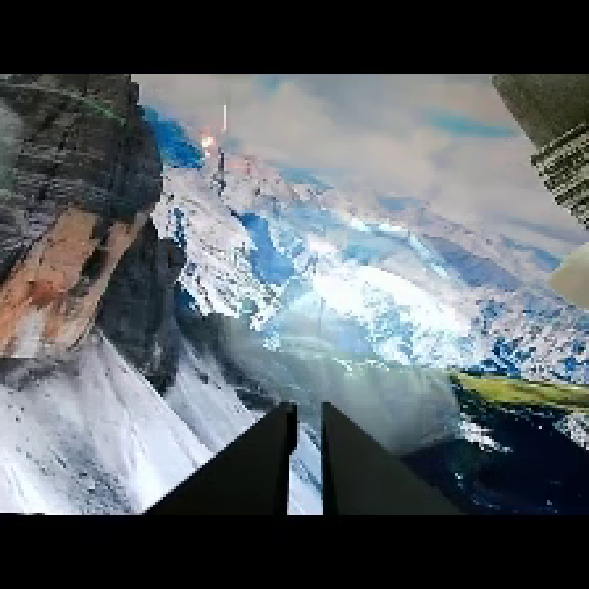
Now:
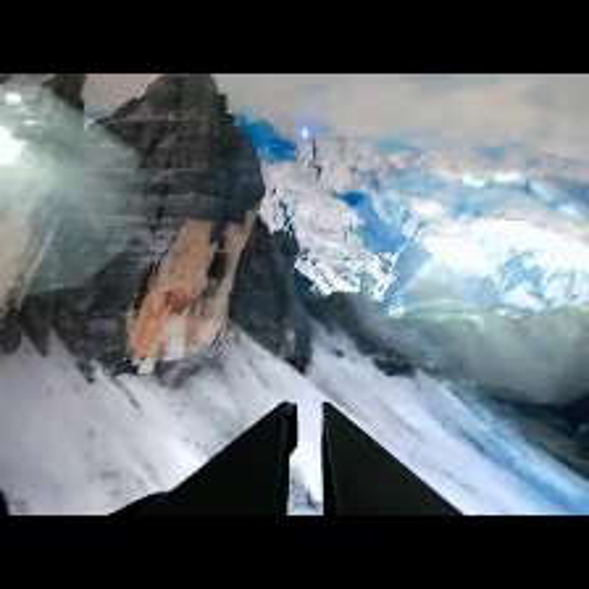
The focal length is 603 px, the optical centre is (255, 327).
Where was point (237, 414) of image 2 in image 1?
[83, 427]
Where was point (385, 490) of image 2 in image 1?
on the gripper
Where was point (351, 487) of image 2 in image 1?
on the gripper
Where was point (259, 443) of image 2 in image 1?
on the gripper
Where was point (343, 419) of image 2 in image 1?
on the gripper
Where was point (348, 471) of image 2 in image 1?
on the gripper
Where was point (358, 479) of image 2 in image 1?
on the gripper
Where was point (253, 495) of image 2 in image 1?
on the gripper
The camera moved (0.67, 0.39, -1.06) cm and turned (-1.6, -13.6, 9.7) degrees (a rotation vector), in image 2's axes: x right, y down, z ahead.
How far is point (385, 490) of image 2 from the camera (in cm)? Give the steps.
In image 1: it moves with the camera, so can't triangulate
Depth: about 11.2 cm
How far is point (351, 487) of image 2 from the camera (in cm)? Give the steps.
In image 1: it moves with the camera, so can't triangulate
Depth: about 11.6 cm
